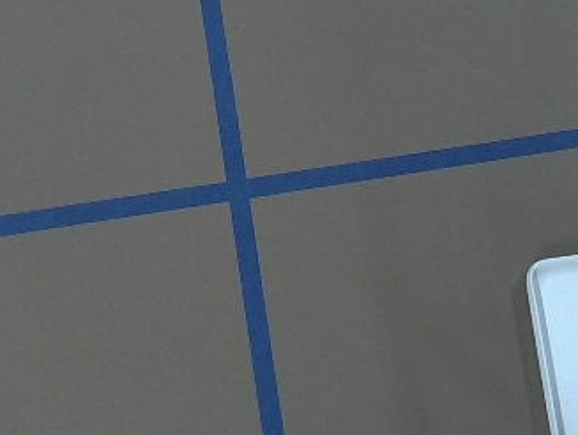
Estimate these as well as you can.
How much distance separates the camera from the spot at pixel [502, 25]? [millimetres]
Around 427 mm.

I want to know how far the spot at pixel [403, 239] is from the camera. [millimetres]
Around 414 mm.

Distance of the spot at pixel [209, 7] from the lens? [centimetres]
Around 42 cm.

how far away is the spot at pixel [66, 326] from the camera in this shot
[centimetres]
Around 41 cm.

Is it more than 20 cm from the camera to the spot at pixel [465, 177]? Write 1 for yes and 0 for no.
1

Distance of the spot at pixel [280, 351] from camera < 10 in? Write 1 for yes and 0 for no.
0

